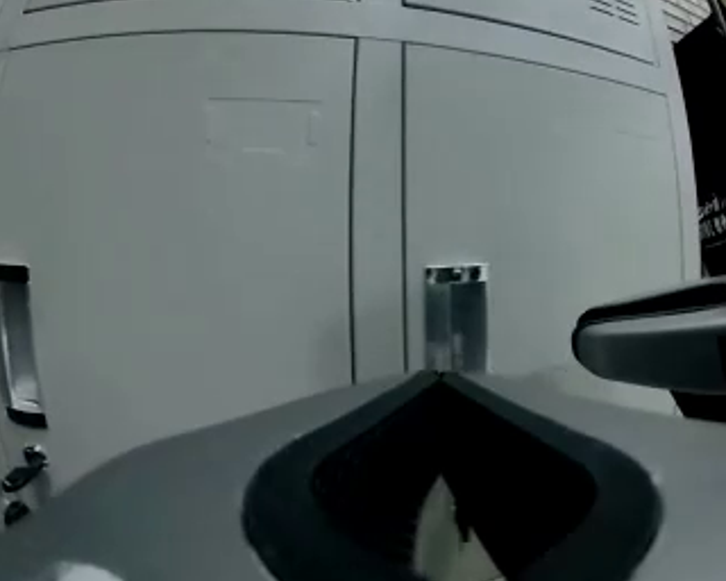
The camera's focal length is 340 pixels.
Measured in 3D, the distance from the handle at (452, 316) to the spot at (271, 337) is eleven centimetres.
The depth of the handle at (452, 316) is twenty-one centimetres.
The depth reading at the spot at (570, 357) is twenty-two centimetres.
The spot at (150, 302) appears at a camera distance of nineteen centimetres.
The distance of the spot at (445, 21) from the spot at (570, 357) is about twenty-six centimetres.
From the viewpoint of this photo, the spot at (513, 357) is twenty-two centimetres away.
